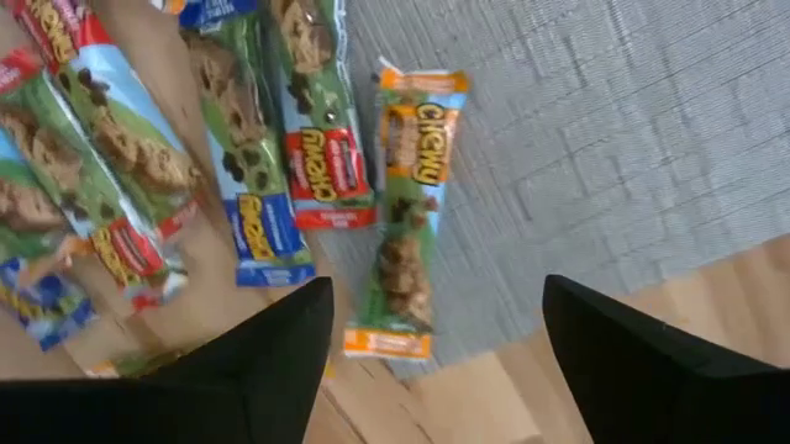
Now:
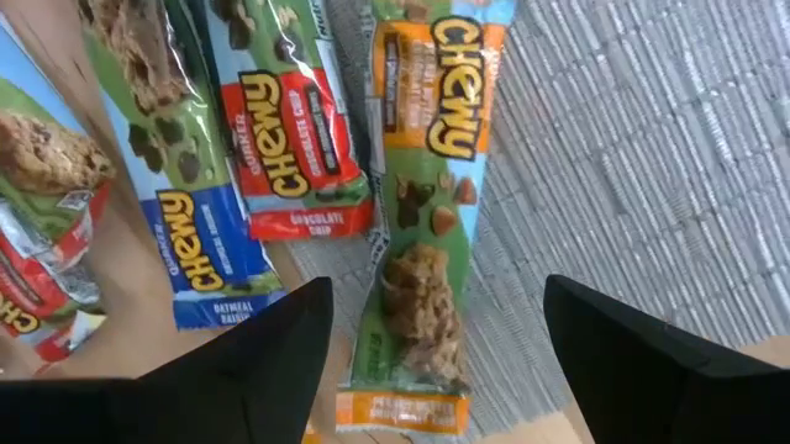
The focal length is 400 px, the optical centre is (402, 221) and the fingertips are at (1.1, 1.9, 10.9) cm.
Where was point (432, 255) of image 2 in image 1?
[411, 241]
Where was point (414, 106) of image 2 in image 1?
[404, 153]
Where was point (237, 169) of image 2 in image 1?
[290, 183]
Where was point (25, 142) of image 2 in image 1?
[154, 159]
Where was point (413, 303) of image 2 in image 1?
[398, 270]
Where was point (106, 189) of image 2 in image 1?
[201, 191]
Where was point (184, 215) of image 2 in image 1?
[254, 210]
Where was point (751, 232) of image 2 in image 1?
[607, 234]
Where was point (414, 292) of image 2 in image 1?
[398, 263]
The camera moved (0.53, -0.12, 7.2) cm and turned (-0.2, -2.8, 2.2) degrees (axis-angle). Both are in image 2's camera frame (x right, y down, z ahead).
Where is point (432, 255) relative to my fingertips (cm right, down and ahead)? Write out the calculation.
Match in image 1: (411, 241)
Lens distortion: small
With the camera's turn undone = (411, 241) rotated by (0.2, 2.8, -2.2) degrees = (431, 239)
Shift in y = 239 − 255 = -16 px
Pixels from centre = 239 − 221 = 18 px
Depth = (focal length × move down − pixels from centre × move ahead) ÷ shift = (400 × (-0.12) − 18 × 7.2) ÷ (-16) = (-48 − 129.6) ÷ (-16) = -177.6 ÷ (-16) = 11.1 cm
Right of the camera = (x − centre x) × depth ÷ focal length = (432 − 402) × 11.1 ÷ 400 = 0.8 cm
Down from the camera = (y − centre y) × depth ÷ focal length = (255 − 221) × 11.1 ÷ 400 = 0.9 cm
From the fingertips = (right, down, depth) − fingertips = (0.8, 0.9, 11.1) − (1.1, 1.9, 10.9) = (-0.3, -1.0, 0.2) cm
Is that point where the fingertips would close? yes
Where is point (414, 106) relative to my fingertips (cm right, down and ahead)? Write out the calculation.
Match in image 1: (404, 153)
Lens distortion: small
With the camera's turn undone = (404, 153) rotated by (0.2, 2.8, -2.2) degrees = (421, 151)
Shift in y = 151 − 106 = 45 px
Pixels from centre = 151 − 221 = -70 px
Depth = (focal length × move down − pixels from centre × move ahead) ÷ shift = (400 × (-0.12) − (-70) × 7.2) ÷ 45 = (-48 − (-504)) ÷ 45 = 456 ÷ 45 = 10.1 cm
Right of the camera = (x − centre x) × depth ÷ focal length = (414 − 402) × 10.1 ÷ 400 = 0.3 cm
Down from the camera = (y − centre y) × depth ÷ focal length = (106 − 221) × 10.1 ÷ 400 = -2.9 cm
From the fingertips = (right, down, depth) − fingertips = (0.3, -2.9, 10.1) − (1.1, 1.9, 10.9) = (-0.8, -4.8, -0.8) cm
Is that point where the fingertips would close? no
